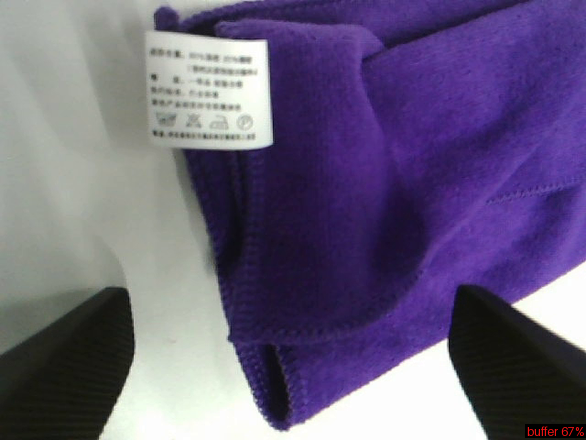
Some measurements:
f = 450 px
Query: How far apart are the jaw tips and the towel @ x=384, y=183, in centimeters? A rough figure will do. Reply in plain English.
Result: Approximately 5 cm.
